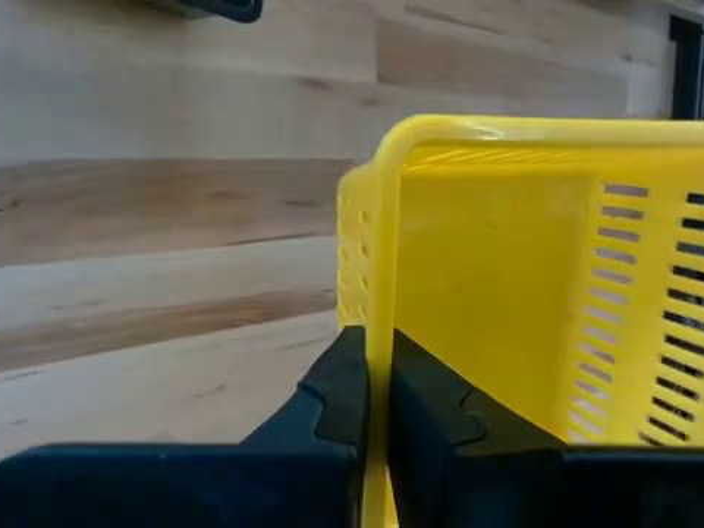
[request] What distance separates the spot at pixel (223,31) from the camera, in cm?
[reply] Close to 23 centimetres.
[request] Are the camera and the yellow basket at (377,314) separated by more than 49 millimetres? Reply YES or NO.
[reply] YES
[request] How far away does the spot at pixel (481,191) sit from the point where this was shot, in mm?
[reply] Roughly 161 millimetres from the viewpoint.
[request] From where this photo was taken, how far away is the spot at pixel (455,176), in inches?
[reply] Roughly 6 inches from the viewpoint.
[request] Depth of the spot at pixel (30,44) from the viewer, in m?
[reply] Around 0.19 metres.
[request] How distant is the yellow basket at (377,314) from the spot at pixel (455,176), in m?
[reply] approx 0.09 metres
